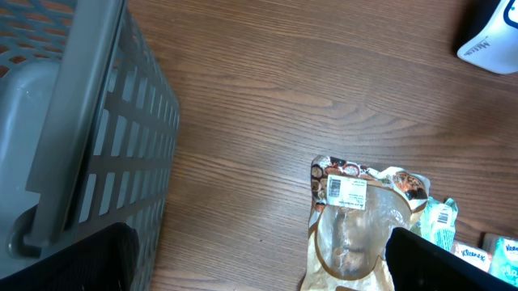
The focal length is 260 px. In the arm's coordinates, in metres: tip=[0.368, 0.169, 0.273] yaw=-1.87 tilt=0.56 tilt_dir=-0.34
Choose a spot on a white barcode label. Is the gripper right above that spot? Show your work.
White barcode label: at (346, 193)
Going straight down, the gripper lands at: (253, 190)
Offset right in the image ≈ 0.121 m
Offset up in the image ≈ -0.001 m
Image right, in the arm's axes = (cos(yaw), sin(yaw)) = (cos(-1.87), sin(-1.87)) = (-0.295, -0.956)
Image up, in the arm's axes = (-sin(yaw), cos(yaw)) = (0.956, -0.295)
Move = offset right × image right + offset up × image up = 0.121 × (-0.295, -0.956) + (-0.001) × (0.956, -0.295) = (-0.037, -0.115) m
Goal = tip + move = (0.368, 0.169) + (-0.037, -0.115) = (0.331, 0.054) m
Distance to move = √((-0.037)² + (-0.115)²) = 0.121 m
Lined up (within 0.02 m)? 0.121 ≥ 0.02, so no
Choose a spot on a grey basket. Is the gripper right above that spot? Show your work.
Grey basket: at (91, 116)
Going straight down, the gripper lands at: (253, 190)
Offset right in the image ≈ -0.064 m
Offset up in the image ≈ 0.045 m
Image right, in the arm's axes = (cos(yaw), sin(yaw)) = (cos(-1.87), sin(-1.87)) = (-0.295, -0.956)
Image up, in the arm's axes = (-sin(yaw), cos(yaw)) = (0.956, -0.295)
Move = offset right × image right + offset up × image up = -0.064 × (-0.295, -0.956) + 0.045 × (0.956, -0.295) = (0.062, 0.048) m
Goal = tip + move = (0.368, 0.169) + (0.062, 0.048) = (0.430, 0.217) m
Distance to move = √(0.062² + 0.048²) = 0.078 m
Lined up (within 0.02 m)? 0.078 ≥ 0.02, so no
